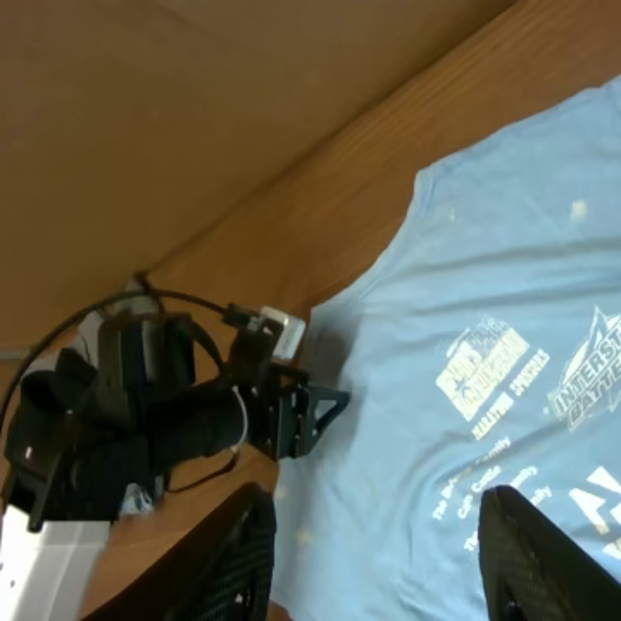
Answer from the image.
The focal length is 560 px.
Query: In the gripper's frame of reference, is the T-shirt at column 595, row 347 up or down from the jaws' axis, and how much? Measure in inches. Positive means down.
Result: 5.5
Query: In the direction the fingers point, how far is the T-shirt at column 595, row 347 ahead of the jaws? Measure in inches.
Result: 12.5
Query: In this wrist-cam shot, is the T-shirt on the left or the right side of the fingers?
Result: right
